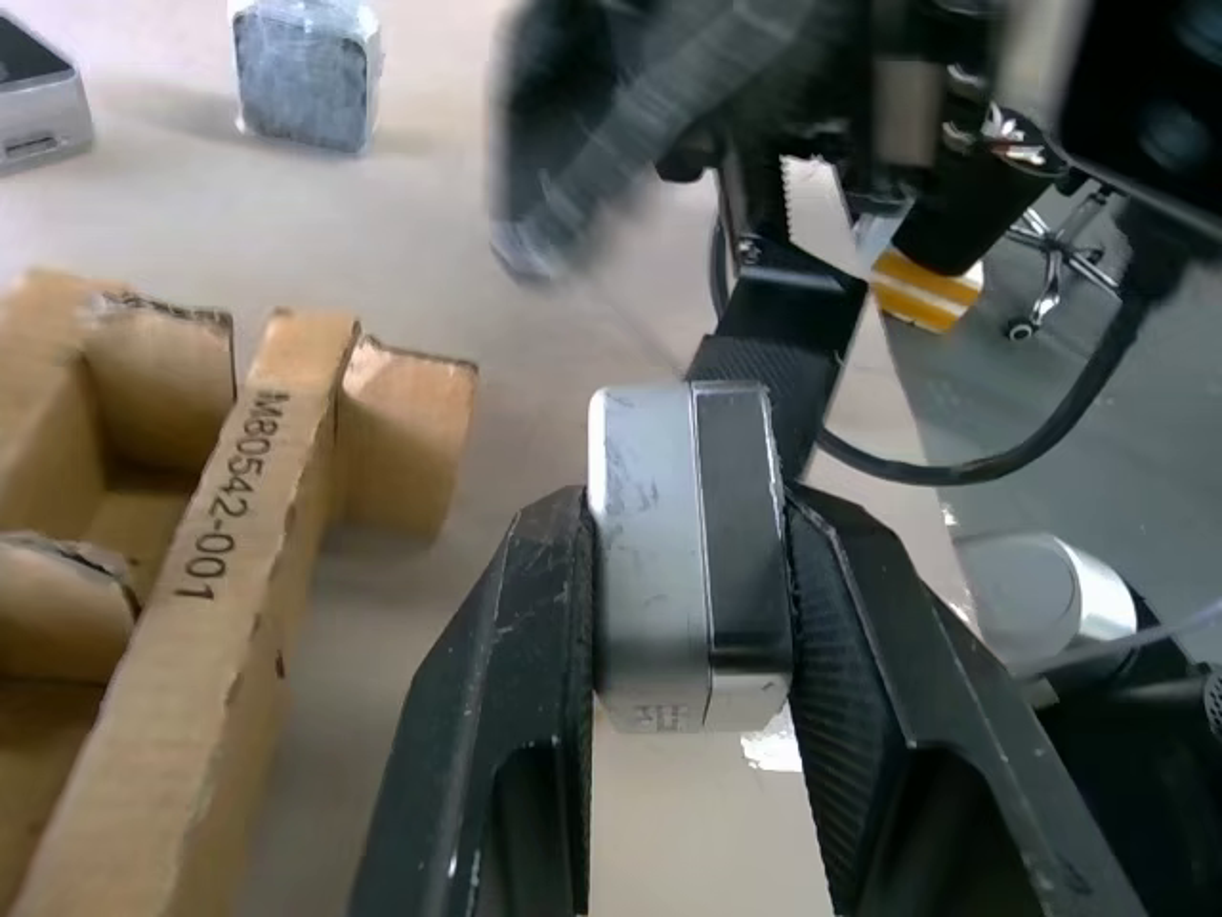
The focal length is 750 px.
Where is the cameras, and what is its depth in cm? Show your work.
Location: (684, 556)
Edge pixels: (681, 385), (696, 733)
Apparent span = sqrt((696 - 681)^2 + (733 - 385)^2) = 348 px
Real span ≈ 4.1 cm
Depth = focal length * real span / apparent span = 750 * 4.1 / 348 = 8.8 cm
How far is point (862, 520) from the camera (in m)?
0.079
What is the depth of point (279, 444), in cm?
13.0
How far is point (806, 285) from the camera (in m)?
0.141
